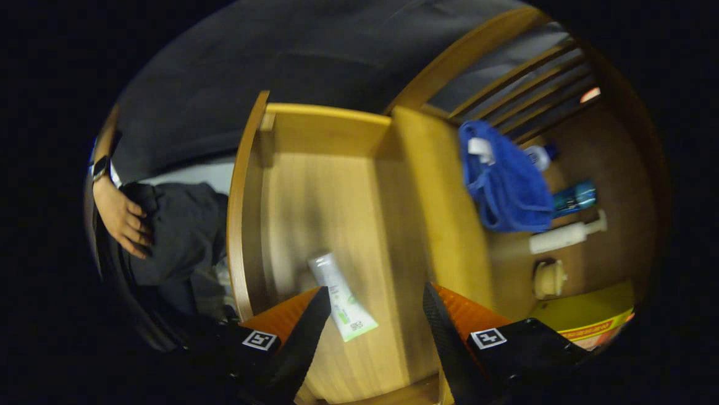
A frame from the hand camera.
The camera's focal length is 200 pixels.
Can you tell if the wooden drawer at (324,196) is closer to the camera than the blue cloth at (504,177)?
nope
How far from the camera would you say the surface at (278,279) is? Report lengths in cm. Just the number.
23.7
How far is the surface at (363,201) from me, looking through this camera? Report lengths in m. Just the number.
0.319
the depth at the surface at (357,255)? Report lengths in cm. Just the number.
28.4
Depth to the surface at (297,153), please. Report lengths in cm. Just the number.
31.5
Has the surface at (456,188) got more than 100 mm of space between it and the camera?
yep
